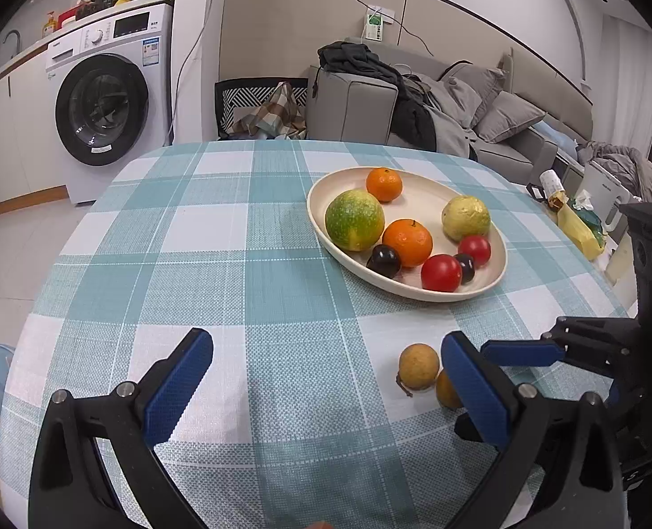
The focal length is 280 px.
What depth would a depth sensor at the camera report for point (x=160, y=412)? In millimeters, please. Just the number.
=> 66
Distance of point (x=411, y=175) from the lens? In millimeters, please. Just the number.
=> 374
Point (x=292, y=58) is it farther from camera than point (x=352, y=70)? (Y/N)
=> Y
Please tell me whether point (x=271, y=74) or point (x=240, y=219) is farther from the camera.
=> point (x=271, y=74)
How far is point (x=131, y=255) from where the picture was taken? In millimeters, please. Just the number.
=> 233
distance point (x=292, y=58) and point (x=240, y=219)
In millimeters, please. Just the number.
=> 1672
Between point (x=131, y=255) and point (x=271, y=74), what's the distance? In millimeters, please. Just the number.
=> 1710
